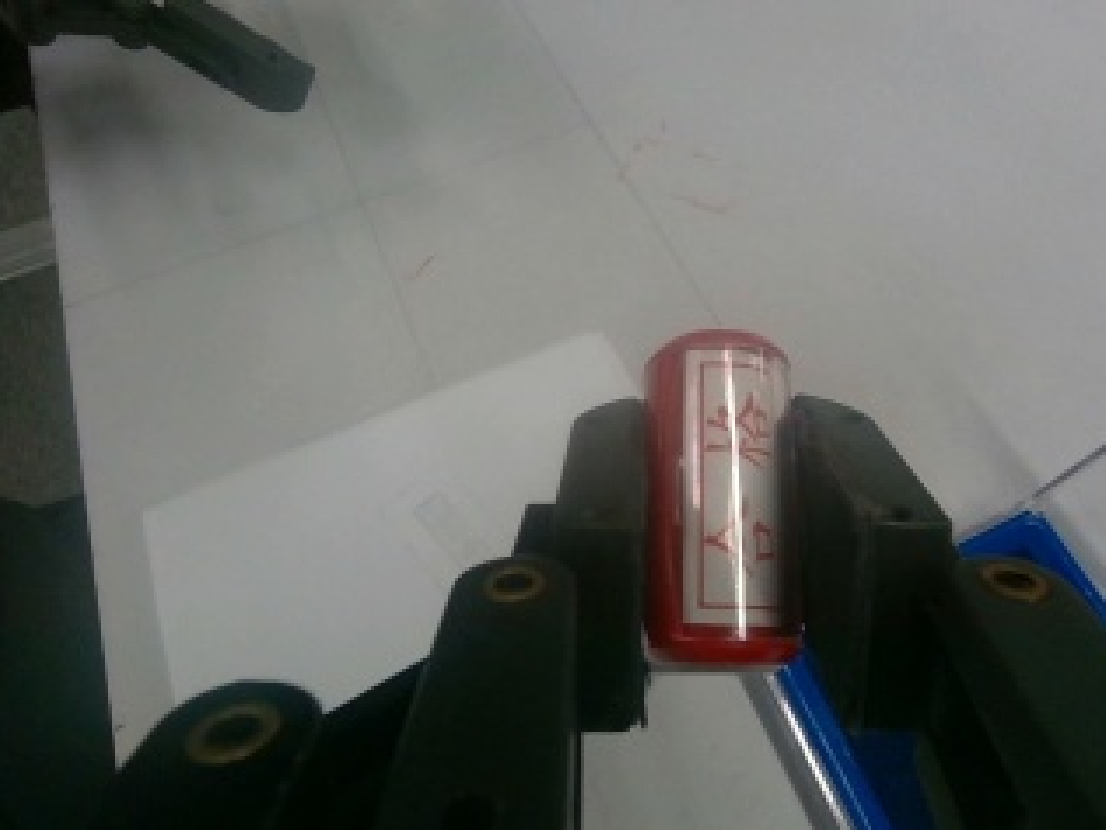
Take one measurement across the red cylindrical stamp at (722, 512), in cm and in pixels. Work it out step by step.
Real size ≈ 4.0 cm
Opposite edges: (722, 330), (722, 663)
Size in the image = 663 - 330 = 333 px
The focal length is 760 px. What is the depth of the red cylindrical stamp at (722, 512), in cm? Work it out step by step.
Depth = focal length * real size / size in the image = 760 * 4.0 / 333 = 9.1 cm
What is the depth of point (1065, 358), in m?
0.241
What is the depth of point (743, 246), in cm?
26.4
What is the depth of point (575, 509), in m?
0.078
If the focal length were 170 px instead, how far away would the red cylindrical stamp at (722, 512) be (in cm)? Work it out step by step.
Depth = focal length * real size / size in the image = 170 * 4.0 / 333 = 2.0 cm
